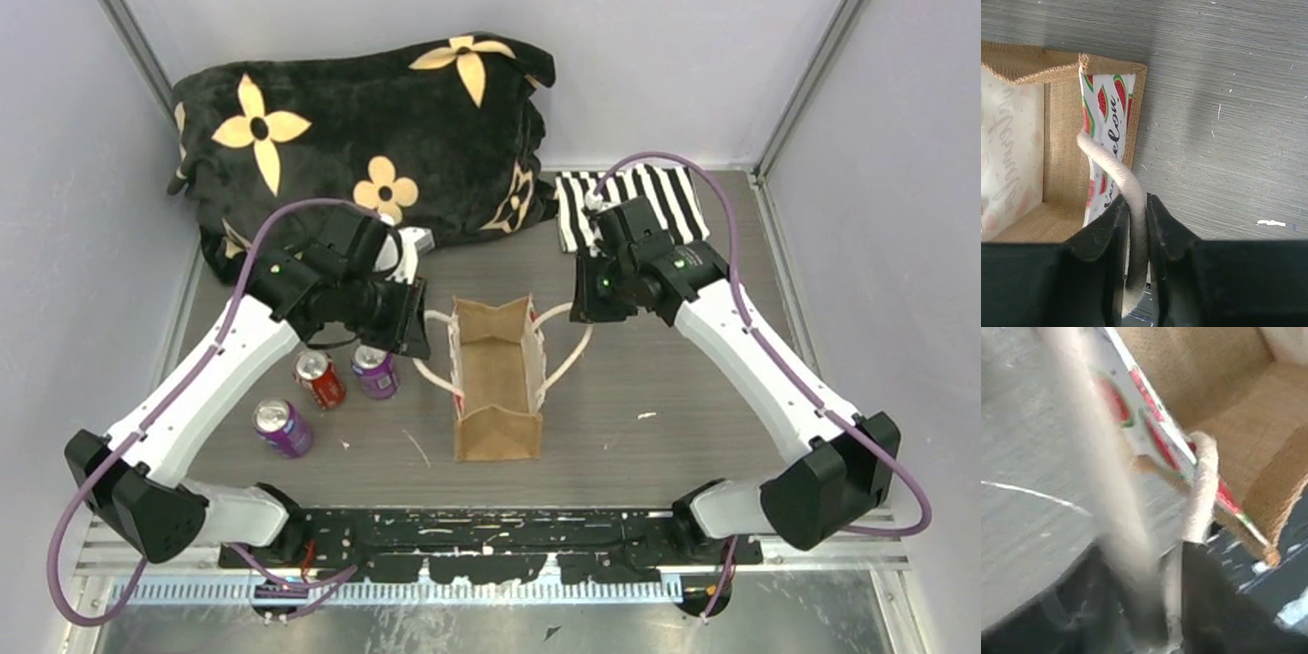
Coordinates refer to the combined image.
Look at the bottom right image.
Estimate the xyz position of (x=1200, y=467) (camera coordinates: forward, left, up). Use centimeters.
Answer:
(21.3, -2.1, 0.9)

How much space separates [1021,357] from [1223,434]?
12.7 cm

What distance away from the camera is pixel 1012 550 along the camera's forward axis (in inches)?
14.56

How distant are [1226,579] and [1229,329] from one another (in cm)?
28.2

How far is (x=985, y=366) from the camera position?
324mm

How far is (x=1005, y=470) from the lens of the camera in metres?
0.349

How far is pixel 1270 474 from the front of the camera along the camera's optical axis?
0.260m

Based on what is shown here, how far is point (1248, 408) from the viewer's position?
0.337 m

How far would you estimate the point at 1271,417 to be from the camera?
308 millimetres

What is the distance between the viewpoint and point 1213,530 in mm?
419

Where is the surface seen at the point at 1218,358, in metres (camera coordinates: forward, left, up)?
(0.370, -0.050, 0.088)

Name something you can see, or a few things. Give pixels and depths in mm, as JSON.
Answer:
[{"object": "bag", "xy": [1270, 351], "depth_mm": 377}]

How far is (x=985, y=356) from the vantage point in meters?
0.322
